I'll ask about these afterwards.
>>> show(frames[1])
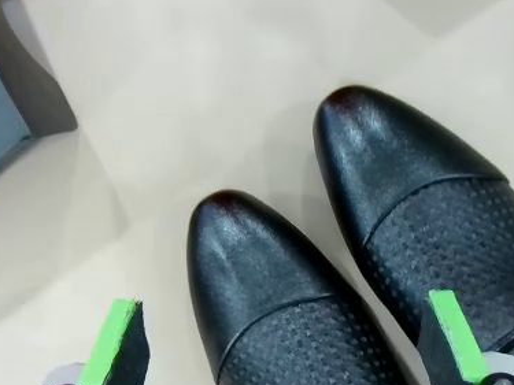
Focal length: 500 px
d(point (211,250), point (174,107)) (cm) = 9.1
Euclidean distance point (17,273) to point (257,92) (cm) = 18.2
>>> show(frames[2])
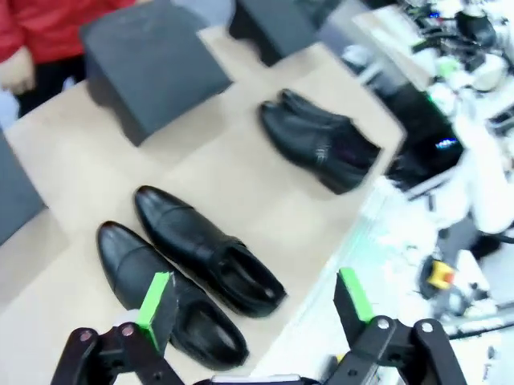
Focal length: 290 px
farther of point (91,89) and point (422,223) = point (422,223)
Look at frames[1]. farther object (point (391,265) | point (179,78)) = point (179,78)
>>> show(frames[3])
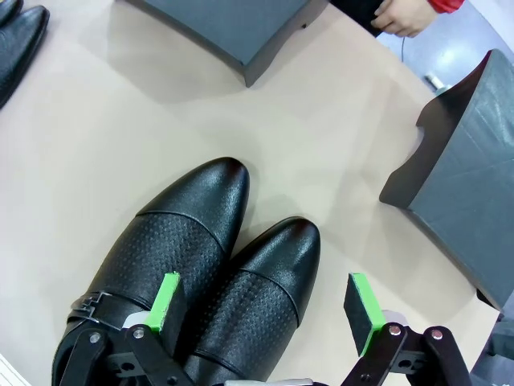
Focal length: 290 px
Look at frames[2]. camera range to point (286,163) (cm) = 59.7
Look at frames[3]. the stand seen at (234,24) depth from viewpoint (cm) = 21.9
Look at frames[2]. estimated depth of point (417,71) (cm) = 149.9
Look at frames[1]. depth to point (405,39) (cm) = 25.6
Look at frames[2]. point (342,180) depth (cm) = 57.9
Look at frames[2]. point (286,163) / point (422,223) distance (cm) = 47.6
